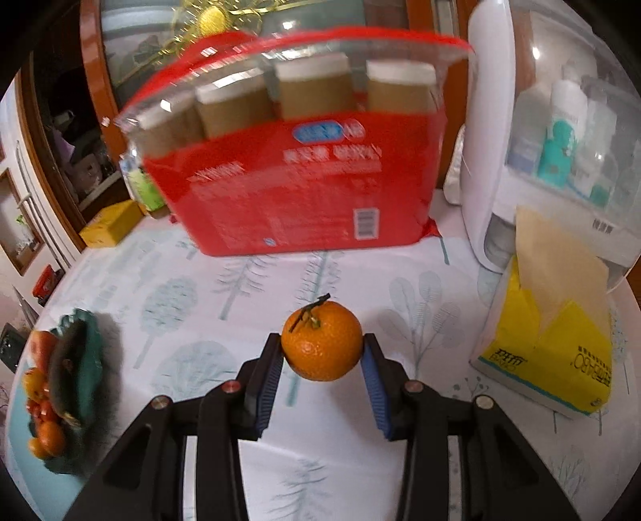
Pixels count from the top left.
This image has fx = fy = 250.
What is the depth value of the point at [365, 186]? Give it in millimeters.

192 mm.

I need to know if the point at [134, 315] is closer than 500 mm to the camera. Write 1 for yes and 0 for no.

1

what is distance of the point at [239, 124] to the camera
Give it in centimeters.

15.1 cm.

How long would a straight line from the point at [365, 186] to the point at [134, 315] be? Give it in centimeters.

29.7 cm.

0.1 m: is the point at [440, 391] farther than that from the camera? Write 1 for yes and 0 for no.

1

